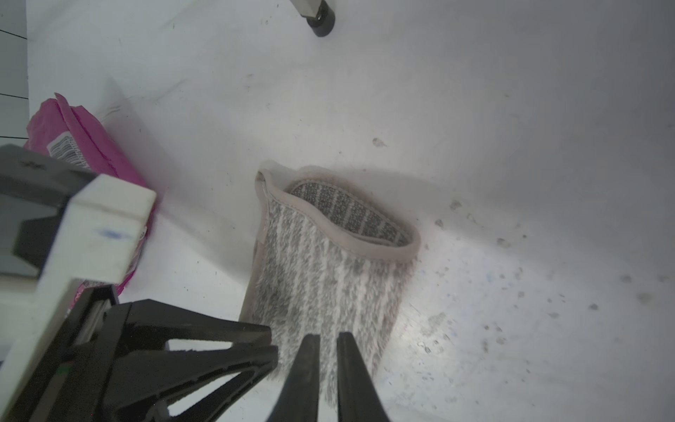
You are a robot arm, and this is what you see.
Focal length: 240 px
Question: Next, the distance between pixel (x=66, y=303) and the striped square dishcloth near (x=329, y=270). In centimeters, please.
Answer: about 12.3 centimeters

Question: What's the as-the-crow-flies distance from the magenta bag near (x=87, y=134) to pixel (x=533, y=163)? In centimeters, please.
Answer: about 35.0 centimeters

Question: Can you tell how far the striped square dishcloth near (x=329, y=270) is from the camera? In centimeters, please.
Answer: about 16.1 centimeters

Question: What's the 3D distance pixel (x=399, y=328) to pixel (x=357, y=293)? In centimeters, please.
Answer: about 3.8 centimeters

Question: From this vantage point, how far off is pixel (x=399, y=328)? In centimeters, please.
Answer: about 16.1 centimeters

Question: Between pixel (x=484, y=138) and the magenta bag near (x=87, y=134), which is further from where the shot was taken?
Answer: the magenta bag near (x=87, y=134)

